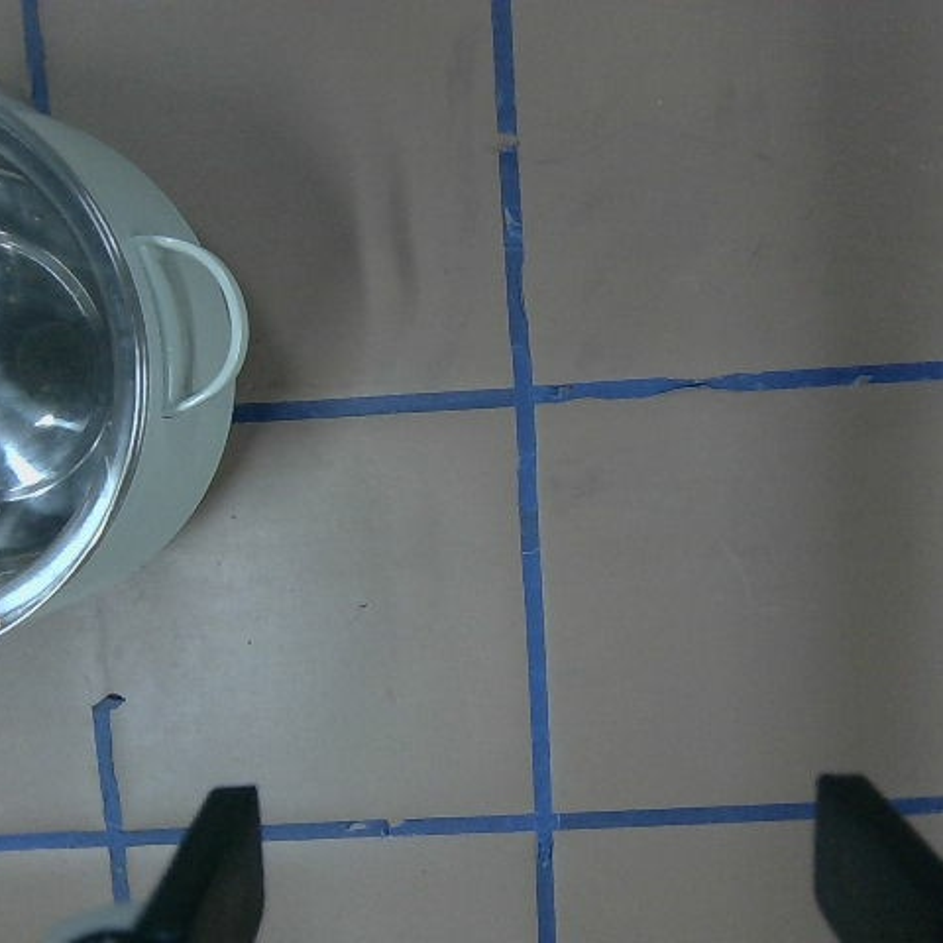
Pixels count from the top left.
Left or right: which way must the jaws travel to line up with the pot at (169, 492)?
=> Left.
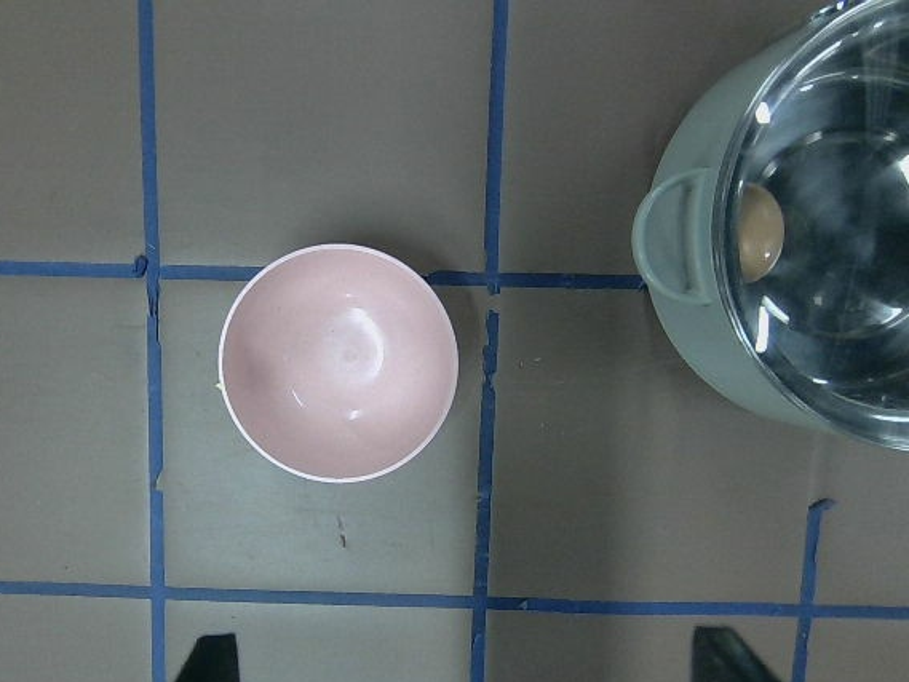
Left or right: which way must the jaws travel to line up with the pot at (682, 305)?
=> Right.
